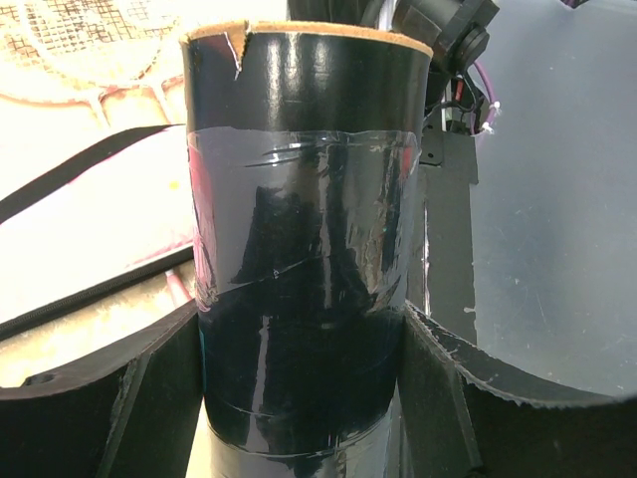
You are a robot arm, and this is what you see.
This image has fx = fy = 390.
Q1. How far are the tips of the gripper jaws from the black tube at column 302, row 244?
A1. 6.5 cm.

